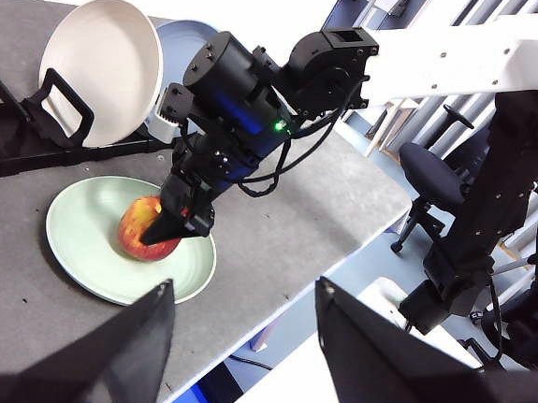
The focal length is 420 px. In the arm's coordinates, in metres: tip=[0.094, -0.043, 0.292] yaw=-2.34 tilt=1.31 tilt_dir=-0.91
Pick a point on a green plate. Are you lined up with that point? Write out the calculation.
Green plate: pixel (87, 209)
Spot straight below the gripper: below the picture
Offset right in the picture ≈ -0.071 m
Offset up in the picture ≈ 0.318 m
Picture right, in the arm's axes = (cos(yaw), sin(yaw)) = (cos(-2.34), sin(-2.34)) = (-0.696, -0.718)
Picture up, in the arm's axes = (-sin(yaw), cos(yaw)) = (0.718, -0.696)
Move = offset right · picture right + offset up · picture up = -0.071 · (-0.696, -0.718) + 0.318 · (0.718, -0.696) = (0.278, -0.170) m
New position = tip + move = (0.094, -0.043) + (0.278, -0.170) = (0.372, -0.213) m
Distance to move = √(0.278² + (-0.170)²) = 0.326 m
Lined up (within 0.02 m)? 0.326 ≥ 0.02, so no
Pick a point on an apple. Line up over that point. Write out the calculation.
Apple: pixel (139, 215)
Spot straight below the gripper: below the picture
Offset right in the picture ≈ -0.017 m
Offset up in the picture ≈ 0.268 m
Picture right, in the arm's axes = (cos(yaw), sin(yaw)) = (cos(-2.34), sin(-2.34)) = (-0.696, -0.718)
Picture up, in the arm's axes = (-sin(yaw), cos(yaw)) = (0.718, -0.696)
Move = offset right · picture right + offset up · picture up = -0.017 · (-0.696, -0.718) + 0.268 · (0.718, -0.696) = (0.204, -0.174) m
New position = tip + move = (0.094, -0.043) + (0.204, -0.174) = (0.298, -0.217) m
Distance to move = √(0.204² + (-0.174)²) = 0.268 m
Lined up before moving (within 0.02 m)? 0.268 ≥ 0.02, so no
